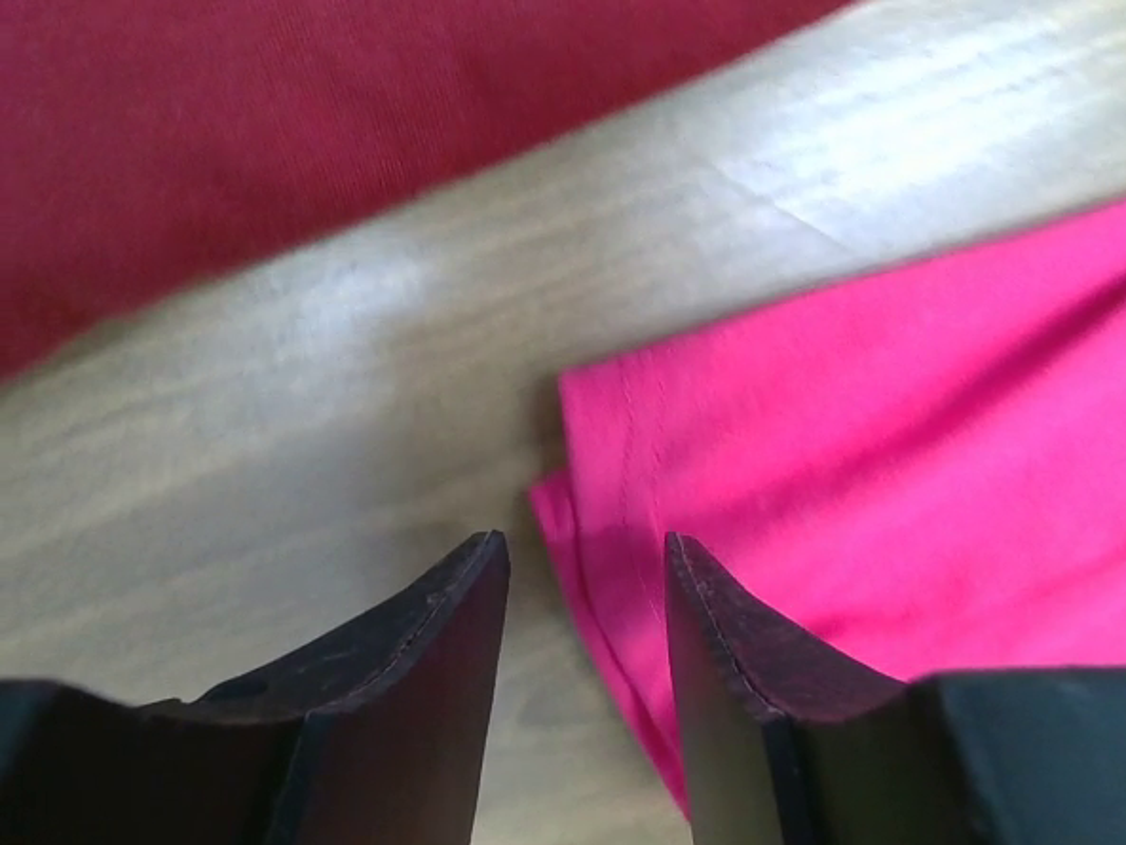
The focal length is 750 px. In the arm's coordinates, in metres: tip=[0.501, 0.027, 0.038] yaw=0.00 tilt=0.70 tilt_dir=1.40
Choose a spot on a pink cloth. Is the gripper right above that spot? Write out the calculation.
Pink cloth: at (946, 456)
Going straight down, the gripper lands at: (579, 533)
Offset right in the picture ≈ 0.082 m
Offset up in the picture ≈ 0.014 m
Picture right, in the arm's axes = (cos(yaw), sin(yaw)) = (cos(0.00), sin(0.00)) = (1.000, 0.000)
Picture up, in the arm's axes = (-sin(yaw), cos(yaw)) = (0.000, 1.000)
Move = offset right × picture right + offset up × picture up = 0.082 × (1.000, 0.000) + 0.014 × (0.000, 1.000) = (0.082, 0.014) m
Goal = tip + move = (0.501, 0.027) + (0.082, 0.014) = (0.583, 0.041) m
Distance to move = √(0.082² + 0.014²) = 0.083 m
Lined up (within 0.02 m)? 0.083 ≥ 0.02, so no
